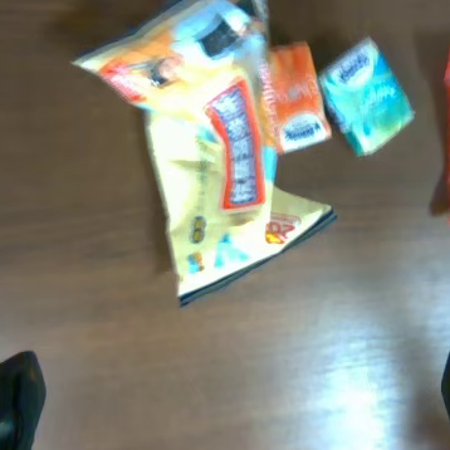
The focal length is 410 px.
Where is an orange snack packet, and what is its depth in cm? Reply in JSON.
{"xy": [302, 130], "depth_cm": 32.1}
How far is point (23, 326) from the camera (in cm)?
32.9
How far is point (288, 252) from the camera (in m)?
0.365
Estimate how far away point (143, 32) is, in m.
0.266
